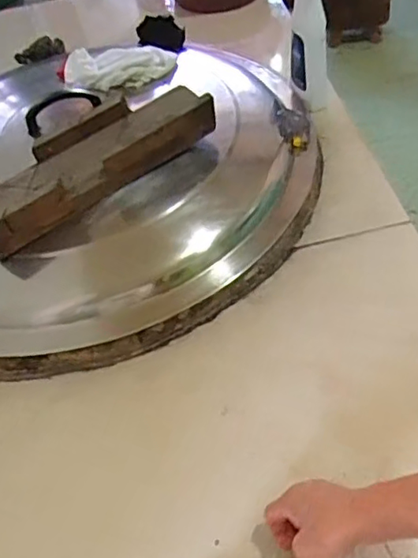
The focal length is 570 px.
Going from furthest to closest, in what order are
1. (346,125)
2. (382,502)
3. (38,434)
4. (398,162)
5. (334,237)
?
(398,162) → (346,125) → (334,237) → (38,434) → (382,502)

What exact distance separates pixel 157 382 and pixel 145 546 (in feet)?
0.614

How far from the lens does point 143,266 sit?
857 mm

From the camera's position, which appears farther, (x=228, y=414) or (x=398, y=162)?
(x=398, y=162)

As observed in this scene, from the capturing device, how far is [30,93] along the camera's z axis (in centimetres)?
102.1

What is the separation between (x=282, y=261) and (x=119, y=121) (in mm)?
316

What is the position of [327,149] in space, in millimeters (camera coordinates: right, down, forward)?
(201, -218, 948)

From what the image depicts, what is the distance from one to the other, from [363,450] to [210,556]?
189mm

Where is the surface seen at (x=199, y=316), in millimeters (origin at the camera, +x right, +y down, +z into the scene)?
(-10, 48, 755)

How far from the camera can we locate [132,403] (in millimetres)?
706

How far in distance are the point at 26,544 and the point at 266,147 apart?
717 mm

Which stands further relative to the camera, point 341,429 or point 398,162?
point 398,162

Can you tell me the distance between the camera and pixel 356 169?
0.928m

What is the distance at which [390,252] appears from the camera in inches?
30.32

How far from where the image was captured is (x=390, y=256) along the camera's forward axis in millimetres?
764

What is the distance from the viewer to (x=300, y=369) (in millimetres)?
686

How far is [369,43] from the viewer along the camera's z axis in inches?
88.52

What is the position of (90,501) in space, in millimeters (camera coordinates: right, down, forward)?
(-127, 241, 644)

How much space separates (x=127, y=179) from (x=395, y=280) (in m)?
0.390

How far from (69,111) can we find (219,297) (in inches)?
15.42

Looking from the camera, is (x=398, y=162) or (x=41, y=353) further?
(x=398, y=162)

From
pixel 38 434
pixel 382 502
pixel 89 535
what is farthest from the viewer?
pixel 38 434

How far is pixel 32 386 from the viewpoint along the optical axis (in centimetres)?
74.4
